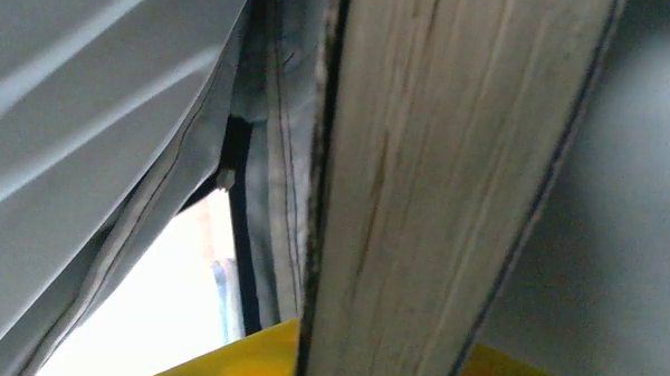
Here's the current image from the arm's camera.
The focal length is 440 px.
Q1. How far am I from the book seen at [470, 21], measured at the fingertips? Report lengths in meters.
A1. 0.069

